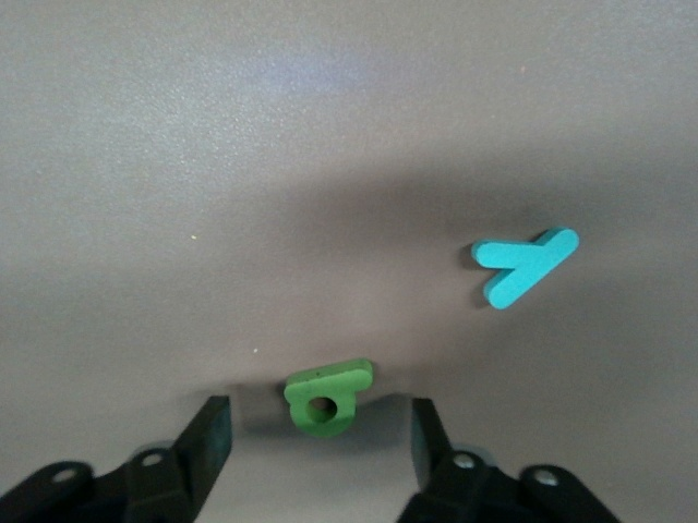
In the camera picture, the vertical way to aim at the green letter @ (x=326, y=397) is up.
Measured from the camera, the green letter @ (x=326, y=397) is 6 in away.
